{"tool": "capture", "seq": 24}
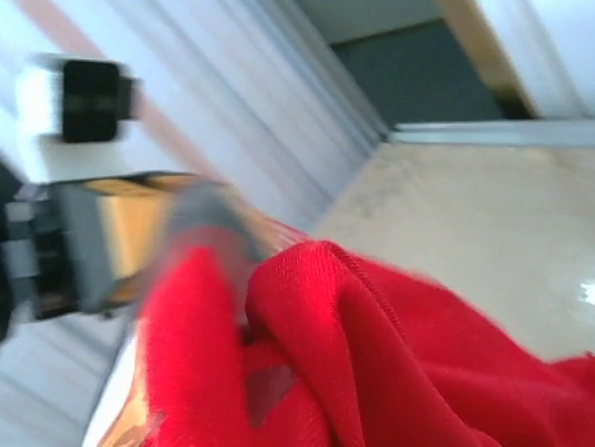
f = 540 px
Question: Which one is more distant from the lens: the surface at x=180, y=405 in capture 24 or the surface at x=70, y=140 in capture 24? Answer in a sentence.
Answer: The surface at x=70, y=140 in capture 24 is further away.

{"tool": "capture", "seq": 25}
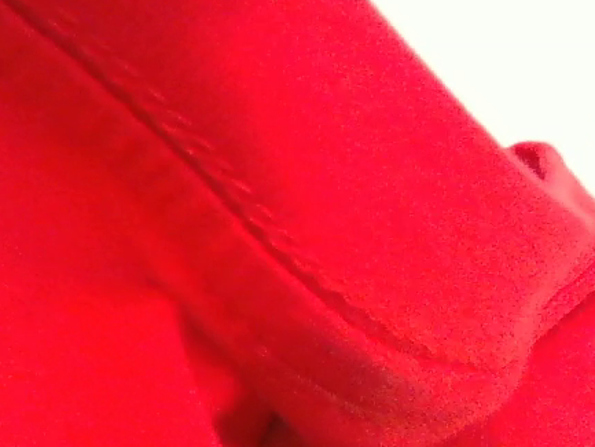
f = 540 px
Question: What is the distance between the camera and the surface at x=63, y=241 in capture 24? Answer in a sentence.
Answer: It's 25.4 cm away.

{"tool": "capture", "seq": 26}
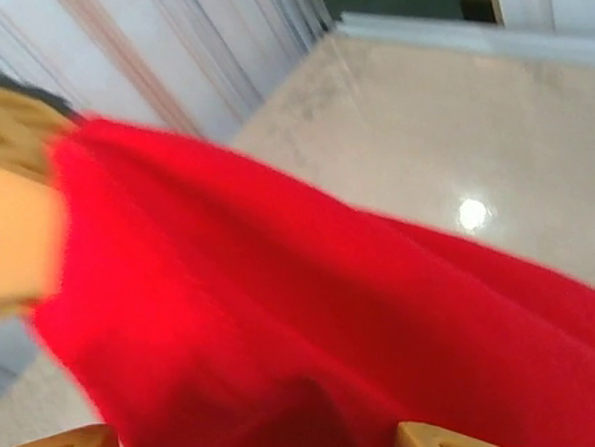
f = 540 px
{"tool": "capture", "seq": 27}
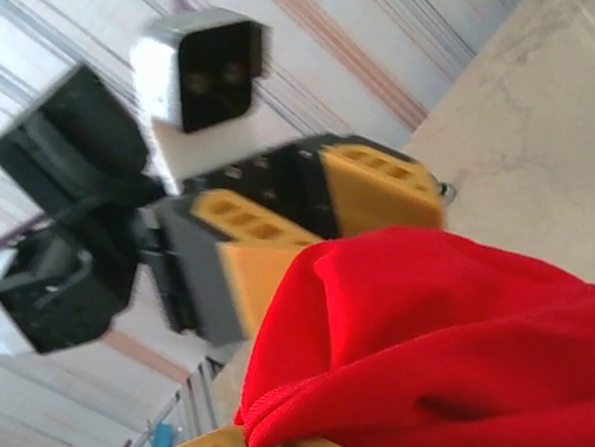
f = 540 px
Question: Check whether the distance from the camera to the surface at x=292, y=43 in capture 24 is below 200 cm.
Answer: Yep

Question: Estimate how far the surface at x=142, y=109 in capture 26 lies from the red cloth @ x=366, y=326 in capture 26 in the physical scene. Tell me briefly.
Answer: Looks like 65.8 cm.

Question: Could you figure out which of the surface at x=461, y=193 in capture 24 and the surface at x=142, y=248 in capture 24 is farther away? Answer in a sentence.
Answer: The surface at x=461, y=193 in capture 24 is the more distant one.

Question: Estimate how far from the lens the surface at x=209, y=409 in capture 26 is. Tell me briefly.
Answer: Looks like 8.2 cm.

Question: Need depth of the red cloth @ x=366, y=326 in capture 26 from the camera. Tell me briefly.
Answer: Estimated at 9.7 cm.

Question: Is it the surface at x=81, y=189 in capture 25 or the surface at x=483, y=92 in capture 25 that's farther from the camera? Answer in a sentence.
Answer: The surface at x=483, y=92 in capture 25 is deeper.

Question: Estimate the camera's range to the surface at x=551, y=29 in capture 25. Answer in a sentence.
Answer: I'd estimate 45.7 cm.

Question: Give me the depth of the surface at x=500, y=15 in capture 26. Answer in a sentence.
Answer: It's roughly 68.9 cm from the lens.

